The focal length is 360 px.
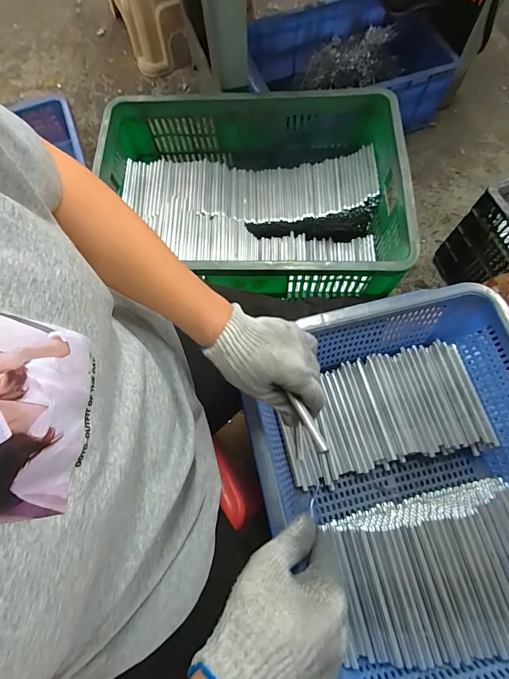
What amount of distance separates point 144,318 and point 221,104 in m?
0.63

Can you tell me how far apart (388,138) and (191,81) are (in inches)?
29.66

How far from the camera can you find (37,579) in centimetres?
15.9

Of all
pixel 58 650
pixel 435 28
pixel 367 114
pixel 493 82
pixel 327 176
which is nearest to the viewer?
pixel 58 650

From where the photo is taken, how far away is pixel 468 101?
1.06m

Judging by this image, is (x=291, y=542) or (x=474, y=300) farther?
(x=474, y=300)

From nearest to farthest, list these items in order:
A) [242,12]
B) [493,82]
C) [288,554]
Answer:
[288,554], [242,12], [493,82]

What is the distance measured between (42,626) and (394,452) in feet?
1.46

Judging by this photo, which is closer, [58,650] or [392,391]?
[58,650]

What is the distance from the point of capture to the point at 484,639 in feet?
1.29

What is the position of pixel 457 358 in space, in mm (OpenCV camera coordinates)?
(291, 27, 509)

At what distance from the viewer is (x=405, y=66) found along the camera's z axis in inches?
39.91

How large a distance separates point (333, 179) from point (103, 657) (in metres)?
0.89

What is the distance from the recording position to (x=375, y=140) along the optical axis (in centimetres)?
81.2

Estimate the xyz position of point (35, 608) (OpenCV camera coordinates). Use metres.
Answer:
(-0.096, 0.118, 0.157)

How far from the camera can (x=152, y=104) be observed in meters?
0.78

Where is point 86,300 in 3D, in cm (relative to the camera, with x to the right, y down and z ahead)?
(-10.1, -2.4, 21.4)

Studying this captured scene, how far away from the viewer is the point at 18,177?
0.711 ft

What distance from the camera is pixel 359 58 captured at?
3.383 ft

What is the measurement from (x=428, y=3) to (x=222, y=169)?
2.262 ft

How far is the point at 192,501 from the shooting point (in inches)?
13.30

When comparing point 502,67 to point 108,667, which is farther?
point 502,67

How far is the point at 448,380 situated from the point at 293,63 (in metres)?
1.05
